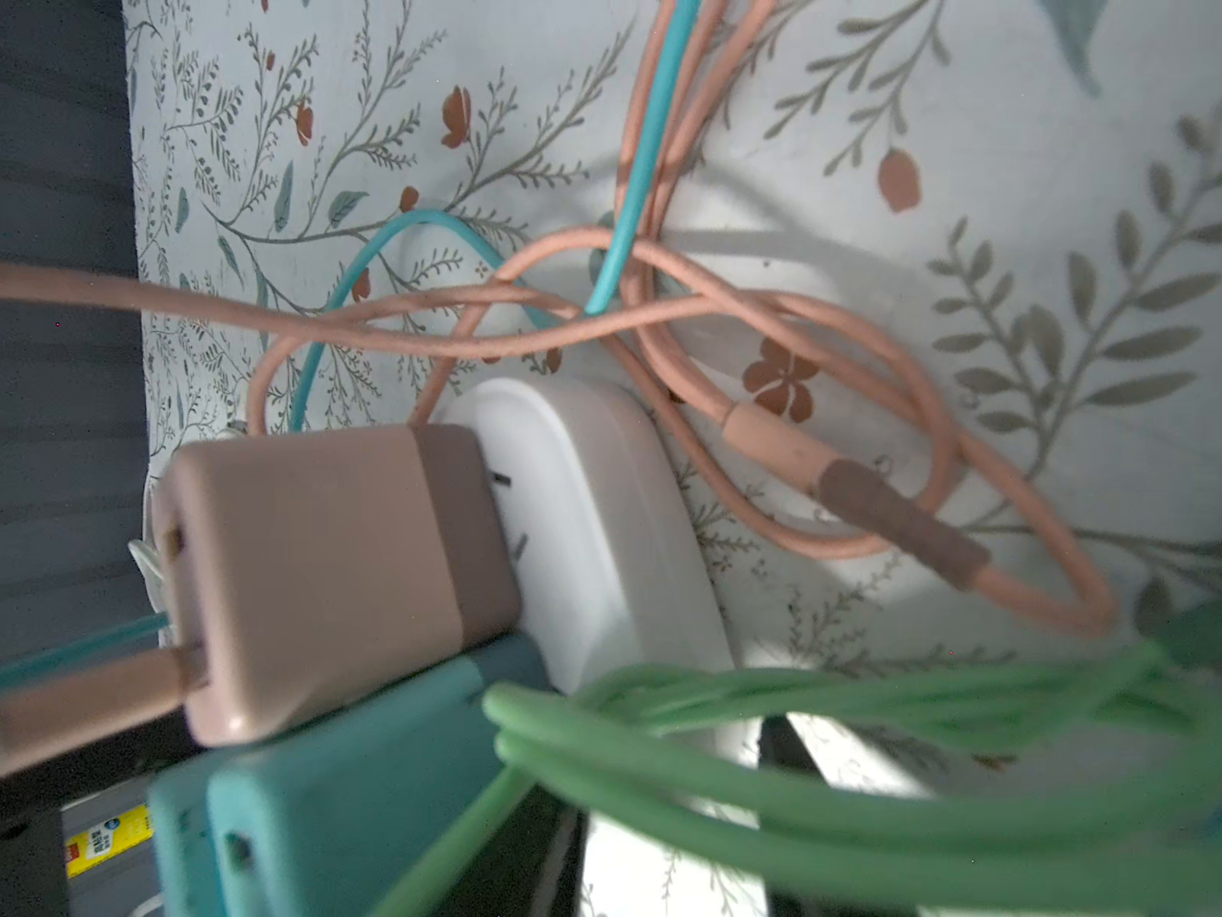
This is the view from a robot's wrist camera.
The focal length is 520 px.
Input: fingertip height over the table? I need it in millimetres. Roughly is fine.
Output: Approximately 23 mm
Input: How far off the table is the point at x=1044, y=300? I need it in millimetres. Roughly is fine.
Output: Approximately 0 mm
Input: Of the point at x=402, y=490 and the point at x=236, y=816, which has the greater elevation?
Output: The point at x=236, y=816
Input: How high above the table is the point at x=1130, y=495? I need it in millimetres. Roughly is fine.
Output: Approximately 0 mm
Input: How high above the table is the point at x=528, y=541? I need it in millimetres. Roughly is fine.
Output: Approximately 28 mm
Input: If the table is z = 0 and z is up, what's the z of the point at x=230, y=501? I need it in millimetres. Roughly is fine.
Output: Approximately 69 mm
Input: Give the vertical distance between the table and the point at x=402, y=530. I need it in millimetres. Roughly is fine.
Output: Approximately 47 mm
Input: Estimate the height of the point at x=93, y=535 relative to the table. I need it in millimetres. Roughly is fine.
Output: Approximately 28 mm
